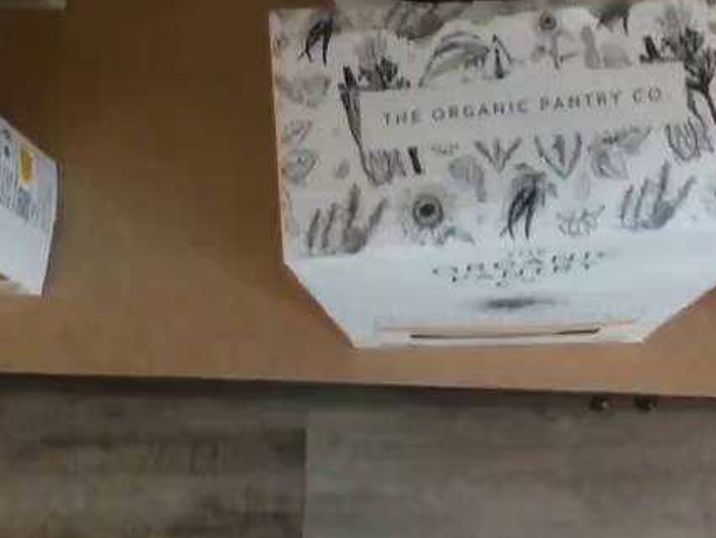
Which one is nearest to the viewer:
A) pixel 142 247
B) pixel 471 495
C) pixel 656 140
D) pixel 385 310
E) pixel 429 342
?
pixel 656 140

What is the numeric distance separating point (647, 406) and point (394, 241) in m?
0.264

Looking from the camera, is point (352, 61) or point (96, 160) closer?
point (352, 61)

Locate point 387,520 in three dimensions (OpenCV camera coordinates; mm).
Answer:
(14, 118, 475)

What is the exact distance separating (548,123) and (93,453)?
332mm

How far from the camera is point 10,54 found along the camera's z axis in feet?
1.505

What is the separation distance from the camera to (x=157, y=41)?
45.5 centimetres

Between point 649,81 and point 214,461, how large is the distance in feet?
1.045

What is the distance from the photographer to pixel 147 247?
43.5 cm

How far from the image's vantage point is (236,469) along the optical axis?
1.597 feet

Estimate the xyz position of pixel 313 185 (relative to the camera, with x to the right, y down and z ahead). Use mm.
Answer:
(-11, -20, 244)

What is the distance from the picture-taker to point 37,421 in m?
0.501

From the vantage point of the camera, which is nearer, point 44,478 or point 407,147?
point 407,147

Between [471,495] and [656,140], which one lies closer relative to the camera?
[656,140]

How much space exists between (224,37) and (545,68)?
0.795 ft

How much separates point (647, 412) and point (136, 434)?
245 millimetres

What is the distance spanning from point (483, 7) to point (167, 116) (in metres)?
0.230

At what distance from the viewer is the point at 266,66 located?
448mm

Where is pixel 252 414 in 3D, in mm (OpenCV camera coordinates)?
(-50, 70, 492)

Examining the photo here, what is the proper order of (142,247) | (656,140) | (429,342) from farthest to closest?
(142,247), (429,342), (656,140)

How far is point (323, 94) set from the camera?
0.811 ft

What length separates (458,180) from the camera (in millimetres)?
239

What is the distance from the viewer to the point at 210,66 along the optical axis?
17.72 inches
